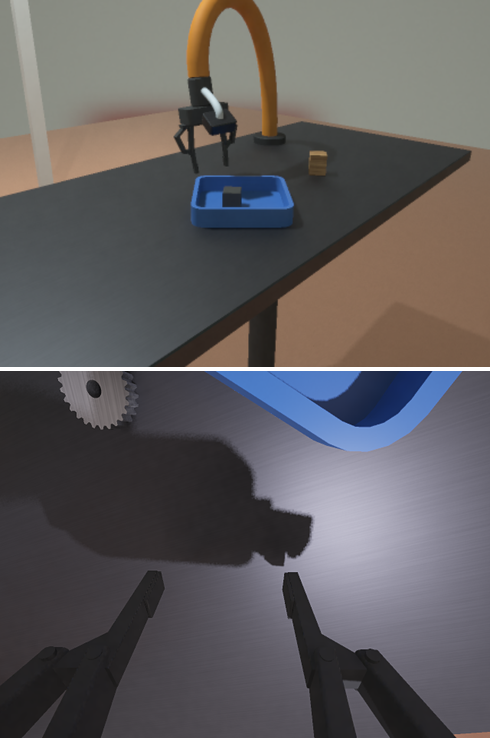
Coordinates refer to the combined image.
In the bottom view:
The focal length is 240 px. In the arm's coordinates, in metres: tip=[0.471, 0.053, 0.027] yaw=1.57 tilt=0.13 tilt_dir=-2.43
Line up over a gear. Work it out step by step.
Gear: pixel (105, 406)
Going straight down, the gripper lands at: (228, 561)
Offset right in the image ≈ -0.049 m
Offset up in the image ≈ 0.076 m
Image right, in the arm's axes = (cos(yaw), sin(yaw)) = (cos(1.57), sin(1.57)) = (0.001, 1.000)
Image up, in the arm's axes = (-sin(yaw), cos(yaw)) = (-1.000, 0.001)
Move = offset right * image right + offset up * image up = -0.049 * (0.001, 1.000) + 0.076 * (-1.000, 0.001) = (-0.076, -0.049) m
Goal = tip + move = (0.471, 0.053) + (-0.076, -0.049) = (0.395, 0.004) m
Distance to move = sqrt((-0.076)^2 + (-0.049)^2) = 0.090 m
Lined up before moving (within 0.02 m)? 0.090 >= 0.02, so no
